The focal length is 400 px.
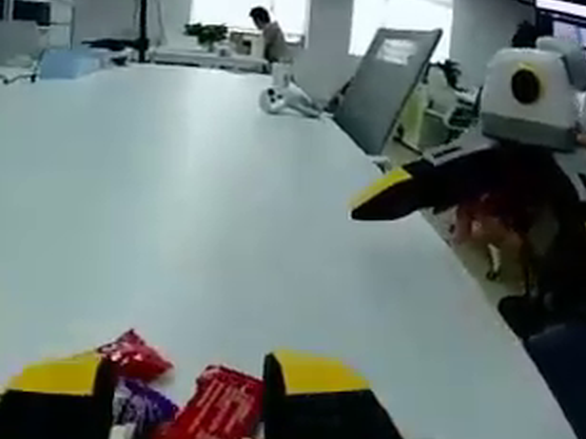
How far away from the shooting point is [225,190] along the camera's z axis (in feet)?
1.250

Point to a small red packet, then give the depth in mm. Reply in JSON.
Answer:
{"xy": [132, 354], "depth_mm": 155}

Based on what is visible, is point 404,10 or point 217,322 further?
point 404,10

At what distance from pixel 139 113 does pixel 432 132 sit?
12.893ft

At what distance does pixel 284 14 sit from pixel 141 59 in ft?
13.040

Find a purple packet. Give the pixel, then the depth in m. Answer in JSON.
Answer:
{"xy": [137, 401], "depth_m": 0.137}

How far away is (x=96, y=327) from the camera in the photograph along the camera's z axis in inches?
7.06

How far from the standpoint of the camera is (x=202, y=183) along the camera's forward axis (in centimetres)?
38.7

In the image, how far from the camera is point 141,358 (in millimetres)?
155

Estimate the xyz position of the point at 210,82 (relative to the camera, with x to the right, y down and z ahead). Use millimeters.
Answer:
(-246, -424, 1170)

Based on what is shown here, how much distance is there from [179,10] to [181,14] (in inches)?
2.48

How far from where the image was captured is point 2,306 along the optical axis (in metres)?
0.168

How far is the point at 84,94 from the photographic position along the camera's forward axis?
0.761 meters

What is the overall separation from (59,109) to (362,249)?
581 mm

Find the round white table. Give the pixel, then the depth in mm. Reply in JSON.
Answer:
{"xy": [137, 179], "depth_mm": 365}

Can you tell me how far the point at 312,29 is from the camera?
5.288 m

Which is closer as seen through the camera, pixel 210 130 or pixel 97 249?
pixel 97 249

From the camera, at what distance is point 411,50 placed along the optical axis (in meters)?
0.945

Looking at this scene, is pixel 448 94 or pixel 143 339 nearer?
pixel 143 339

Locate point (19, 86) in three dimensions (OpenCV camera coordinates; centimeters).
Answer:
(-66.2, -32.9, 78.1)
